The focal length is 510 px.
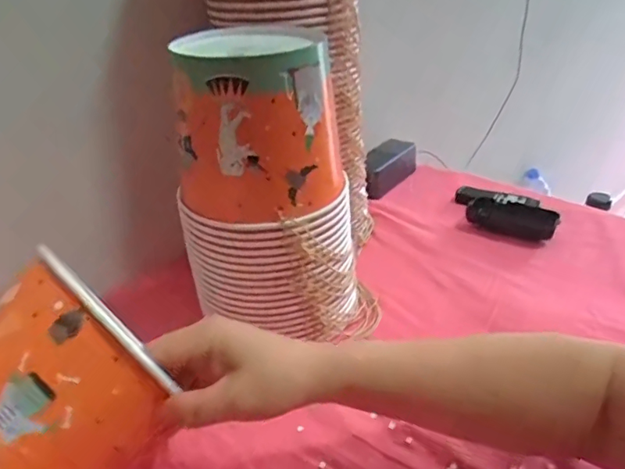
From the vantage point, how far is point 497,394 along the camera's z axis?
0.344 meters

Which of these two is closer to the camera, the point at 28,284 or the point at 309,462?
the point at 28,284

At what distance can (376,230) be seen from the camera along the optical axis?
69.0 centimetres

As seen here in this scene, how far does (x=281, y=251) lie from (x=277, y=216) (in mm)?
34

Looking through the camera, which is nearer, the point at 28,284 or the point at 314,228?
the point at 28,284

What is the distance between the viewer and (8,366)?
0.284m

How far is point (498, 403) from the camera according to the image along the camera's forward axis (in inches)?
13.55

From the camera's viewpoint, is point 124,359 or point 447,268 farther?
point 447,268

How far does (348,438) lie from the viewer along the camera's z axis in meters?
0.415

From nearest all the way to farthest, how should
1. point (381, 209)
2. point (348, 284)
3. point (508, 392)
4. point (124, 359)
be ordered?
point (124, 359) → point (508, 392) → point (348, 284) → point (381, 209)

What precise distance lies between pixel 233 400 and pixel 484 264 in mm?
408

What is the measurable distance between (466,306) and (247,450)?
0.903ft

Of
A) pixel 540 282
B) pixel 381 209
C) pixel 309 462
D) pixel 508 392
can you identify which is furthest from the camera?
pixel 381 209

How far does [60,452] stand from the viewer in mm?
286

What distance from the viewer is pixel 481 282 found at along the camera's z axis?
58.1cm

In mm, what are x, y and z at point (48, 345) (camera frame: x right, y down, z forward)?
(-149, 62, 289)

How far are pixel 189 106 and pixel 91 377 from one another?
215 mm

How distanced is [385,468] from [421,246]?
32.7cm

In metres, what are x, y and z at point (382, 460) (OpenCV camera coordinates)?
(0.054, 0.175, 0.397)

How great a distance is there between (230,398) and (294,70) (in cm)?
23.6

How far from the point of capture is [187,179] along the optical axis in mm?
441

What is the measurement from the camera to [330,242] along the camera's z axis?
0.463 metres

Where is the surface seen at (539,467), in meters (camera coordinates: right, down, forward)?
(0.168, 0.172, 0.379)
